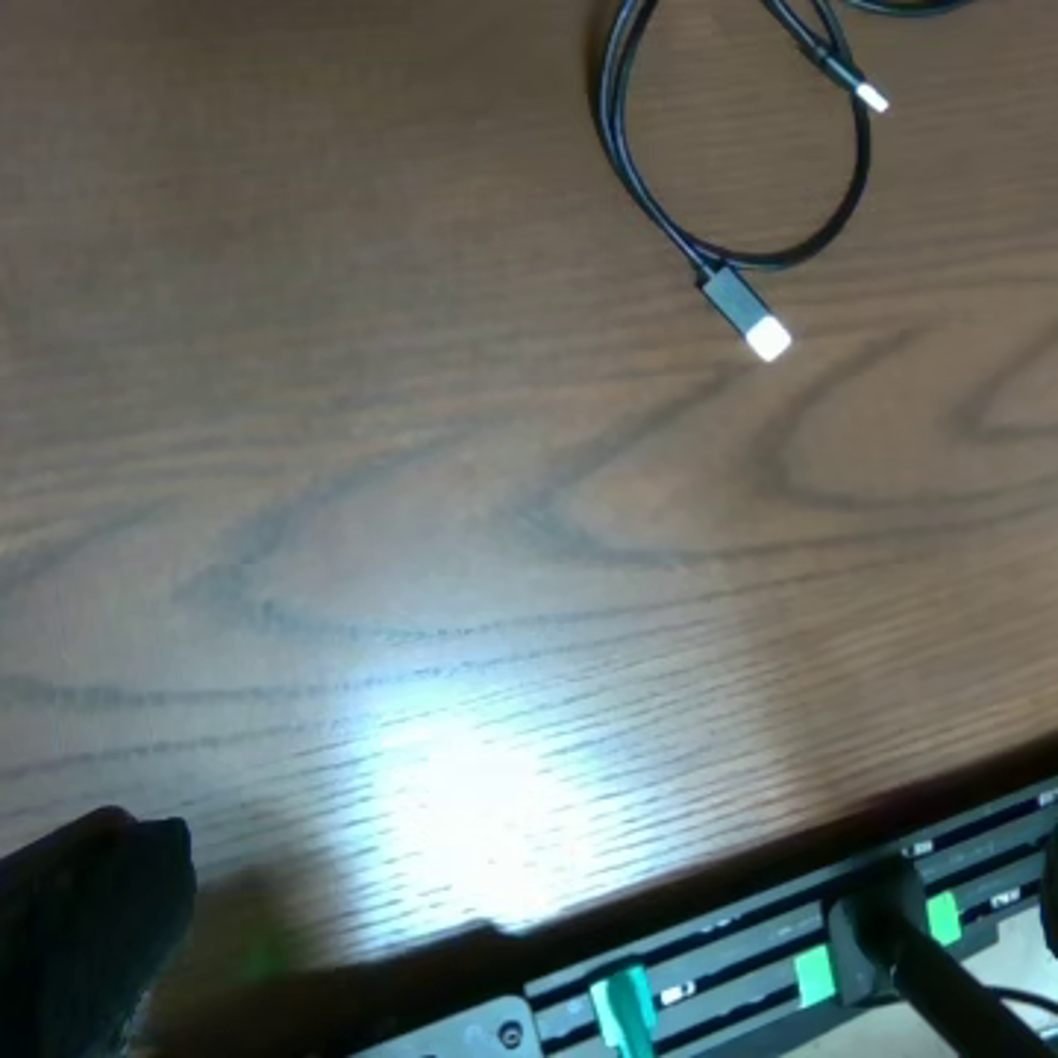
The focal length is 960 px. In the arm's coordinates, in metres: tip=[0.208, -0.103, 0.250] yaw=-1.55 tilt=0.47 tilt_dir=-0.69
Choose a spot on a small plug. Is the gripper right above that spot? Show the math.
Small plug: pixel (730, 295)
Going straight down, the gripper lands at: (388, 548)
Error right in the image ≈ 0.127 m
Error up in the image ≈ 0.095 m
Image right, in the arm's axes = (cos(yaw), sin(yaw)) = (cos(-1.55), sin(-1.55)) = (0.021, -1.000)
Image up, in the arm's axes = (-sin(yaw), cos(yaw)) = (1.000, 0.021)
Move = error right × image right + error up × image up = 0.127 × (0.021, -1.000) + 0.095 × (1.000, 0.021) = (0.098, -0.125) m
Target = tip + move = (0.208, -0.103) + (0.098, -0.125) = (0.306, -0.228) m
Length of the move = √(0.098² + (-0.125)²) = 0.159 m
Lined up (within 0.02 m)? 0.159 ≥ 0.02, so no
